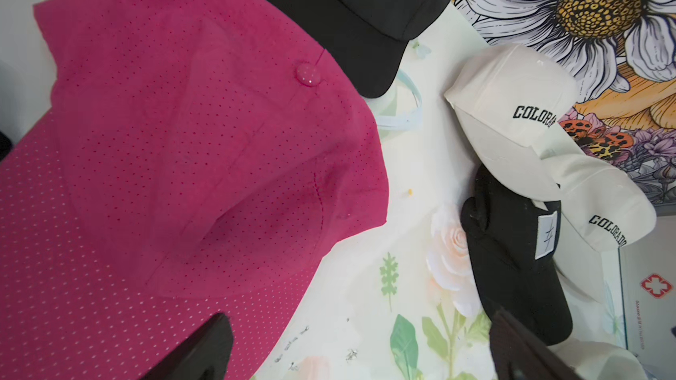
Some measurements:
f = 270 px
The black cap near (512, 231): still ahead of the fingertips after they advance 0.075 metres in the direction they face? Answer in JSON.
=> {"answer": true}
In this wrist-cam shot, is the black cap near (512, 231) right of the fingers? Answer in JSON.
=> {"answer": true}
